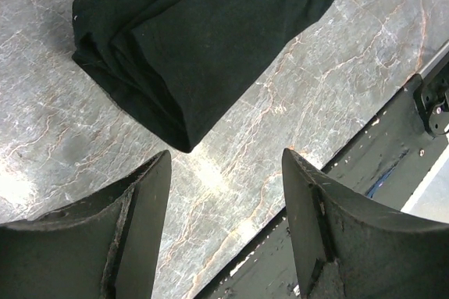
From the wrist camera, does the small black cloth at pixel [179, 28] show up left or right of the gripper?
Easy: left.
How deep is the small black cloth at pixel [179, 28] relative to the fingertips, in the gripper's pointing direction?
0.084 m forward.
